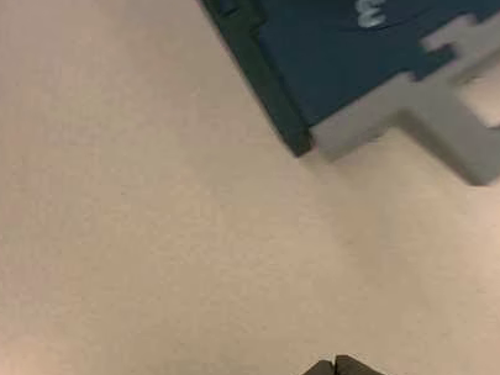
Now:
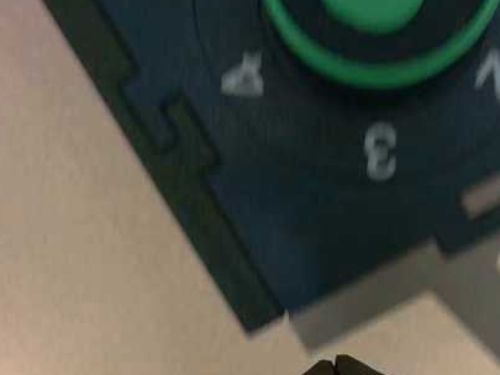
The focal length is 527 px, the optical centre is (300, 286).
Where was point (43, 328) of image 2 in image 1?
[112, 212]
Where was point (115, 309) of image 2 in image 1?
[170, 194]
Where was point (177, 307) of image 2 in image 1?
[220, 191]
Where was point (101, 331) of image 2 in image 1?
[159, 213]
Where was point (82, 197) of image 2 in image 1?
[145, 104]
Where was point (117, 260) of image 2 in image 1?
[173, 154]
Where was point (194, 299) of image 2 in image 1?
[233, 184]
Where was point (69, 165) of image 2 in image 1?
[136, 78]
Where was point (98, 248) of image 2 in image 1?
[157, 145]
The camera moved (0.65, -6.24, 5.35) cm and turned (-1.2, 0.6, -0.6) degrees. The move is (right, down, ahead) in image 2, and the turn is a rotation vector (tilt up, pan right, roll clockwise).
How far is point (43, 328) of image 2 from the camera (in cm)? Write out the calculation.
Match in image 1: (112, 212)
Lens distortion: small
Corrected for the turn = (112, 212) rotated by (1.2, -0.6, 0.6) degrees = (106, 198)
Shift in y = 198 - 328 = -130 px
Pixels from centre = 198 - 286 = -88 px
Depth = (focal length · move down - pixels from centre · move ahead) / shift = (527 · (-6.24) - (-88) · 5.35) / (-130) = (-3288.48 - (-470.8)) / (-130) = -2817.68 / (-130) = 21.7 cm
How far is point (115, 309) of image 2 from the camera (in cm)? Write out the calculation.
Match in image 1: (170, 194)
Lens distortion: small
Corrected for the turn = (170, 194) rotated by (1.2, -0.6, 0.6) degrees = (165, 181)
Shift in y = 181 - 309 = -128 px
Pixels from centre = 181 - 286 = -105 px
Depth = (focal length · move down - pixels from centre · move ahead) / shift = (527 · (-6.24) - (-105) · 5.35) / (-128) = (-3288.48 - (-561.75)) / (-128) = -2726.73 / (-128) = 21.3 cm
